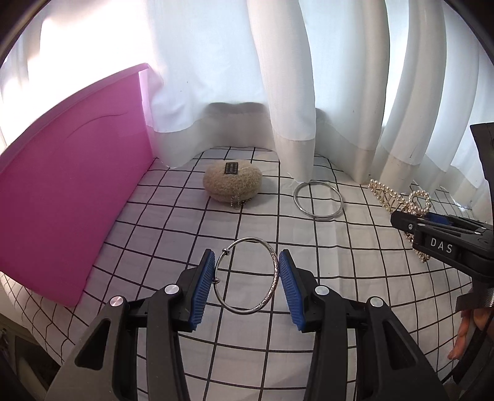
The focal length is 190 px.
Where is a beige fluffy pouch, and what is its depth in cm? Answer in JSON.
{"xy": [231, 183], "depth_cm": 22.8}
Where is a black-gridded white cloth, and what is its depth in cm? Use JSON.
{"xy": [154, 221], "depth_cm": 23.5}
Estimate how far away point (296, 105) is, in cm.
19.7
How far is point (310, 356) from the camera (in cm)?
12.7
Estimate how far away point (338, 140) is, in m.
0.283
